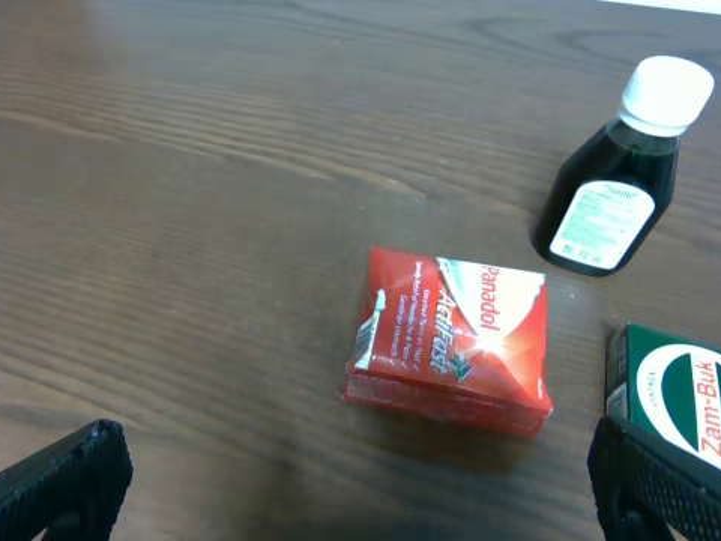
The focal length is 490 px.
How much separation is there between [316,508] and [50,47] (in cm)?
44.7

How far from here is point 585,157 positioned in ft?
0.771

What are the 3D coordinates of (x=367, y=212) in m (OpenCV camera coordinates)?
(0.004, -0.035, 0.300)

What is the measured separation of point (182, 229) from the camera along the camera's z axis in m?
0.287

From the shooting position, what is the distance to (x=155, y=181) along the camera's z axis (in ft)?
1.024

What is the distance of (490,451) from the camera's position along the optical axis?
212 millimetres

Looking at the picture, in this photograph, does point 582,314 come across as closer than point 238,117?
Yes

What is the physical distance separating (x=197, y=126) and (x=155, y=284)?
14.4 cm

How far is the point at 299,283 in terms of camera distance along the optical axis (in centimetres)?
26.5

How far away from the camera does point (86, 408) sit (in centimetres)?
21.7

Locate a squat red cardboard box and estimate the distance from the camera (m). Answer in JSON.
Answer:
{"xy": [452, 346], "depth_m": 0.206}

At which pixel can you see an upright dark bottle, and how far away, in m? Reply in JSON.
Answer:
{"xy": [618, 179], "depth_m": 0.226}

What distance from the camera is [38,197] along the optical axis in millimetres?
300

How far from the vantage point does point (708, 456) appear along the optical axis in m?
0.188

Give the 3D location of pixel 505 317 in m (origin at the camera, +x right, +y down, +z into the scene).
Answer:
(0.063, 0.021, 0.215)

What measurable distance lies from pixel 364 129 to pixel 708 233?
230 mm

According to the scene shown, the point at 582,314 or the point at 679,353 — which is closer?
the point at 679,353

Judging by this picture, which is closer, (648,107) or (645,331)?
(648,107)

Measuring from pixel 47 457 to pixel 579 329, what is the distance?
0.787 feet

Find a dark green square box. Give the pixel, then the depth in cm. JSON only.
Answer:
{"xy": [705, 409], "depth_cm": 19.9}
